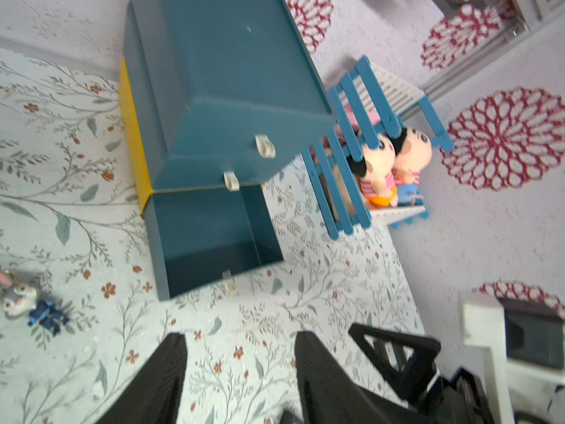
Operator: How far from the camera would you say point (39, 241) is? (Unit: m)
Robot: 0.233 m
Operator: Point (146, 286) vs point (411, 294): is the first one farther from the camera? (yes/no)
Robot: No
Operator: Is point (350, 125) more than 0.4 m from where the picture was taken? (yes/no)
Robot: Yes
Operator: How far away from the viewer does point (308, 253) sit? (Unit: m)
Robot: 0.508 m
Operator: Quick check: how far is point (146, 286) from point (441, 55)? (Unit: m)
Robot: 0.777 m
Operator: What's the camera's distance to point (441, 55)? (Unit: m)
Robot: 0.621 m
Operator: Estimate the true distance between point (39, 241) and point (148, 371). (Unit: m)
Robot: 0.292 m
